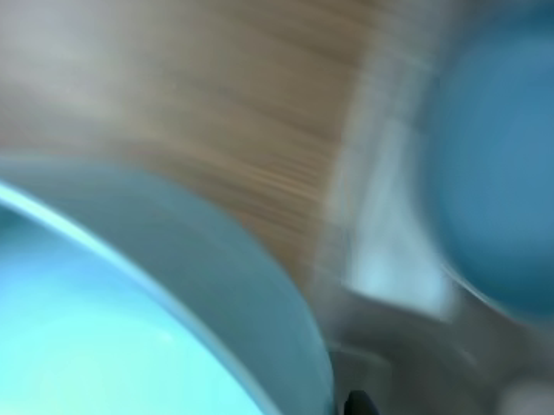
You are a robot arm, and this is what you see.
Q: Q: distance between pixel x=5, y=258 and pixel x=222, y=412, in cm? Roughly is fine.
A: 6 centimeters.
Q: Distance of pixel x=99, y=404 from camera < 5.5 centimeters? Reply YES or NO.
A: NO.
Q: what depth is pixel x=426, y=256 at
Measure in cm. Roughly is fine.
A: 35 centimeters.
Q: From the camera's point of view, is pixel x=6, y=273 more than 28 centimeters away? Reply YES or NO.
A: NO.
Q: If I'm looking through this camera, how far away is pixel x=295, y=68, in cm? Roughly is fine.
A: 35 centimeters.
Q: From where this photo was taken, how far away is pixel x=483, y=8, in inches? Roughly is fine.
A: 14 inches.
